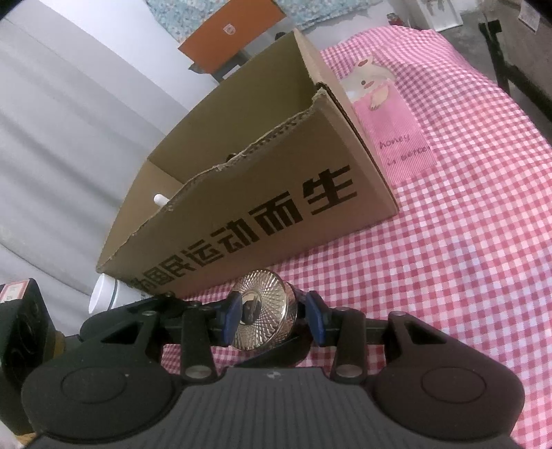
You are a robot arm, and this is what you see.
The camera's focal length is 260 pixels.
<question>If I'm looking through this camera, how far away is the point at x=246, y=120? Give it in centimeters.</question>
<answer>about 32.6 centimeters</answer>
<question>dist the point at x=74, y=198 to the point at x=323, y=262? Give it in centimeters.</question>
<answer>about 124.6 centimeters</answer>
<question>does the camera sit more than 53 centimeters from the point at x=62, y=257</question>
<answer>yes</answer>
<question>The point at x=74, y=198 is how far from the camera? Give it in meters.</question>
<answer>about 0.936 meters</answer>
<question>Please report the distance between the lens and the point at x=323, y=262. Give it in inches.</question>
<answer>about 7.7 inches</answer>
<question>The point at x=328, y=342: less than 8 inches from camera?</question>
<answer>yes</answer>
